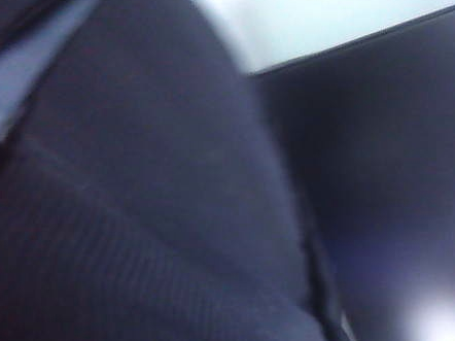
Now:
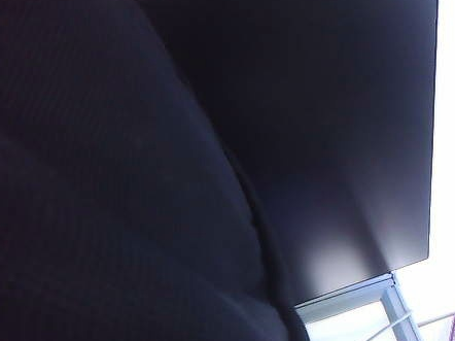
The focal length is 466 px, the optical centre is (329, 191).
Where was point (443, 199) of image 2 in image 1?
out of view
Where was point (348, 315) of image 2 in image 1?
out of view
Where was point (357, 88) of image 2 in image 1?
out of view
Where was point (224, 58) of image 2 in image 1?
[340, 121]
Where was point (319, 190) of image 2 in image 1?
[427, 243]
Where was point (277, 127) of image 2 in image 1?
[387, 182]
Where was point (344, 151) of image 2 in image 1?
[453, 205]
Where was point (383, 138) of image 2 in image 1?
out of view
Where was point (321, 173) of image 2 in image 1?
[429, 227]
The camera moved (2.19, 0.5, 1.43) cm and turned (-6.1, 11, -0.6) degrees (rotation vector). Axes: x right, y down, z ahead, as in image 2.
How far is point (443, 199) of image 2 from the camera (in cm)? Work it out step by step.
Same point in image 1: out of view, so can't triangulate
Depth ≈ 89.3 cm
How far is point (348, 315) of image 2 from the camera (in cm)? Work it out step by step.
Same point in image 1: out of view, so can't triangulate
Depth ≈ 94.9 cm
